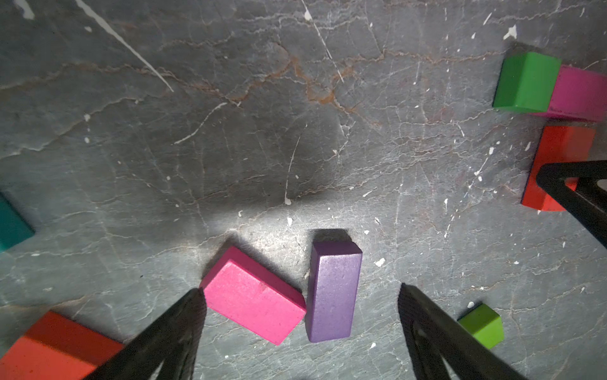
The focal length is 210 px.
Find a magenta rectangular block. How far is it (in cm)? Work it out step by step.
Position in the image: (247, 294)
Edge pixels: (211, 269), (294, 327)
Span in pixels = sqrt((294 - 211)^2 + (327 - 269)^2) = 101 px
Physical span ≈ 6.2 cm
Distance = focal length * physical span / span in pixels = 210 * 6.2 / 101 = 12.9 cm
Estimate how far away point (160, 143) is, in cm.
10.5
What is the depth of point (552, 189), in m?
0.150
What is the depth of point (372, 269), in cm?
15.4
